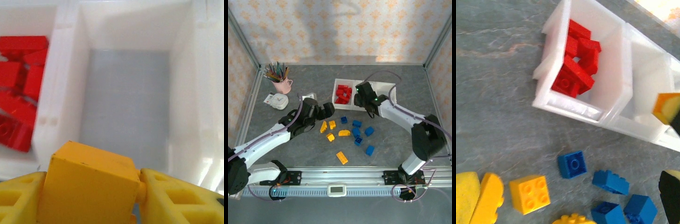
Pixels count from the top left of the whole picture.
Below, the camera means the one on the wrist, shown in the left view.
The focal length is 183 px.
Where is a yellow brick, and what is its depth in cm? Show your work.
Position in the image: (88, 179)
Opposite edges: (44, 182), (141, 182)
Size in pixels = 141 − 44 = 97 px
Actual size ≈ 4.1 cm
Depth = focal length × actual size / size in pixels = 183 × 4.1 / 97 = 7.7 cm
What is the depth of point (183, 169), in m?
0.15
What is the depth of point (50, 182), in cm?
7.7
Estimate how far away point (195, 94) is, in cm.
13.6
